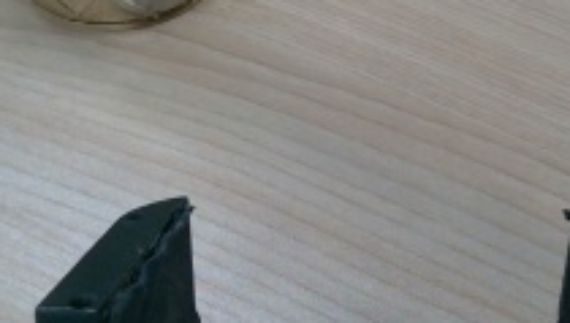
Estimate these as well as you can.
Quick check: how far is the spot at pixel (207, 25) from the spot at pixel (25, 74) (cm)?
Straight line: 5.7 centimeters.
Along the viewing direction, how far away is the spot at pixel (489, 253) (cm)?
Around 14.7 centimeters.
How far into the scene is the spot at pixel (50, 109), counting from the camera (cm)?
About 17.8 centimeters from the camera.
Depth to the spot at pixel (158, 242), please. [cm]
The spot at pixel (158, 242) sits about 8.4 centimeters away.
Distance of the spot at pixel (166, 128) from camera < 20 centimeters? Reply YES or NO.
YES
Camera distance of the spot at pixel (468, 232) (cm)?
15.0 centimeters or so.
